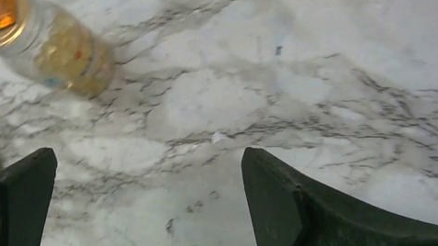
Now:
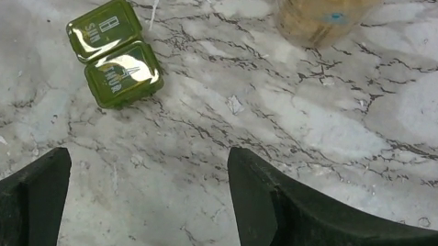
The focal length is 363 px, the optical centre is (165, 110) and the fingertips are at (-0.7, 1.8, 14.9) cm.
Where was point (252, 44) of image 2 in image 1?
[54, 112]
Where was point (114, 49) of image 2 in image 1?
out of view
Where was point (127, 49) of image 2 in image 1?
out of view
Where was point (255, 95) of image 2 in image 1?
[67, 150]
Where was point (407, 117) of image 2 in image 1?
[174, 118]
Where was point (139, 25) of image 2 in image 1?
out of view
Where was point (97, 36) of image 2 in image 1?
out of view
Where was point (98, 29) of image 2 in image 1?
out of view
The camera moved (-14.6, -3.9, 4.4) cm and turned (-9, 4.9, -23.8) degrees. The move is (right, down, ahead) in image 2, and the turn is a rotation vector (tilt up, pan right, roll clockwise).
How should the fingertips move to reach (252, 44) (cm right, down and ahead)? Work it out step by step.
Match in image 1: (54, 112)
Lens distortion: small
With the camera's turn undone = (54, 112) rotated by (9, -4.9, 23.8) degrees = (38, 1)
Shift in x = 38 - 252 = -214 px
Pixels from centre = 38 - 165 = -127 px
Depth = (focal length × move right - pixels from centre × move ahead) / shift = (363 × (-14.6) - (-127) × 4.4) / (-214) = (-5299.8 - (-558.8)) / (-214) = -4741 / (-214) = 22.2 cm
Right of the camera = (x - centre x) × depth / focal length = (252 - 165) × 22.2 / 363 = 5.3 cm
Down from the camera = (y - centre y) × depth / focal length = (44 - 110) × 22.2 / 363 = -4.0 cm
From the fingertips = (right, down, depth) - fingertips = (5.3, -4.0, 22.2) - (-0.7, 1.8, 14.9) = (6.0, -5.8, 7.3) cm
Between the fingers? no
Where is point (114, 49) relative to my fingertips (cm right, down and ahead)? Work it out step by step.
Match in image 1: out of view, so can't triangulate
Depth ≈ 20.7 cm
Right of the camera = (x - centre x) × depth / focal length = (114 - 165) × 20.7 / 363 = -2.9 cm
Down from the camera = (y - centre y) × depth / focal length = (49 - 110) × 20.7 / 363 = -3.5 cm
From the fingertips = (right, down, depth) - fingertips = (-2.9, -3.5, 20.7) - (-0.7, 1.8, 14.9) = (-2.2, -5.3, 5.8) cm
Between the fingers? no
